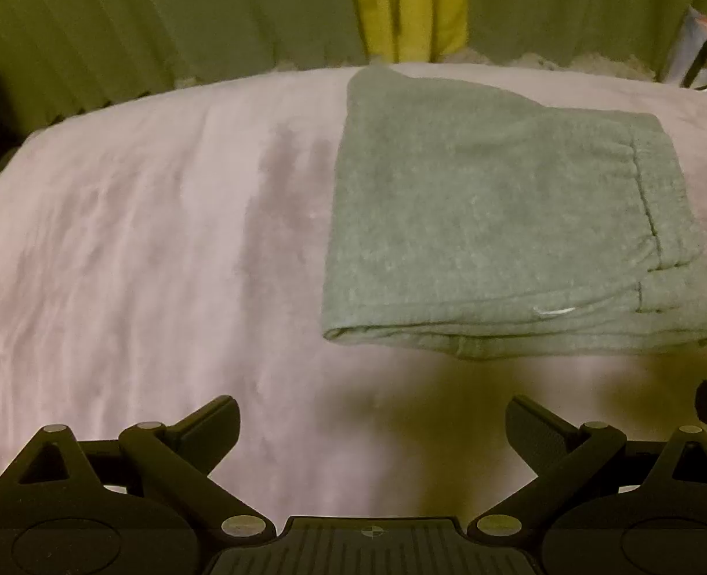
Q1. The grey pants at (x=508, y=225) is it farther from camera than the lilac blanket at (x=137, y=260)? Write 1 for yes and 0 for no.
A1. 0

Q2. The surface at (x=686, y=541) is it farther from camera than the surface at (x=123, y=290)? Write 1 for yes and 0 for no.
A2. 0

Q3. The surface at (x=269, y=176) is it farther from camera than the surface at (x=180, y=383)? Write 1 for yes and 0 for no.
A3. 1

